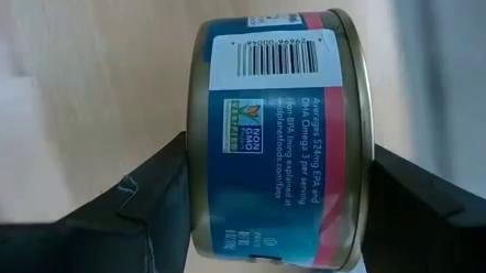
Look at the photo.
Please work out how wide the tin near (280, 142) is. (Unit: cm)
4.4 centimeters

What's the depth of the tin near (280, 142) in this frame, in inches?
3.3 inches

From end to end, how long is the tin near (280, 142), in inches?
2.7 inches

